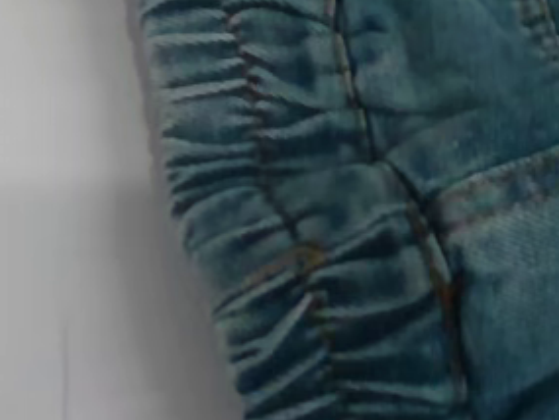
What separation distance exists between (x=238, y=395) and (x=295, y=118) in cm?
5.6

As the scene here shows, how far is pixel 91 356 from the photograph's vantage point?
0.23 m

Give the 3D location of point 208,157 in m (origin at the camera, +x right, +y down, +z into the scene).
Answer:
(-0.014, -0.010, 0.232)

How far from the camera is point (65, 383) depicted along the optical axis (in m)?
0.23

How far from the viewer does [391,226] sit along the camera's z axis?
0.21 m

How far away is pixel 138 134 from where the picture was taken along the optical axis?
0.818ft

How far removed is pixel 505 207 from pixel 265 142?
1.98 inches

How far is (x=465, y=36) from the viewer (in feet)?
0.84

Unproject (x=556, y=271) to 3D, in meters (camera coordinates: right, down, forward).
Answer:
(0.051, 0.011, 0.217)

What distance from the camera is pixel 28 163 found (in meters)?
0.24

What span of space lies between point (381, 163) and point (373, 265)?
2.2 centimetres

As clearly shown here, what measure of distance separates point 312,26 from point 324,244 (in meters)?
0.06

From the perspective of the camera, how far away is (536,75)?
0.840 ft

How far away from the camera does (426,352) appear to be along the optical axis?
214 millimetres

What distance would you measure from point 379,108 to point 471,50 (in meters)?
0.03

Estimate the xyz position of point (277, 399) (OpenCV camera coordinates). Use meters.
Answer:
(0.000, 0.033, 0.209)

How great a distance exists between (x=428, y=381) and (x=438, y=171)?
0.04 meters

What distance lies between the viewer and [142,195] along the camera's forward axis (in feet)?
0.80
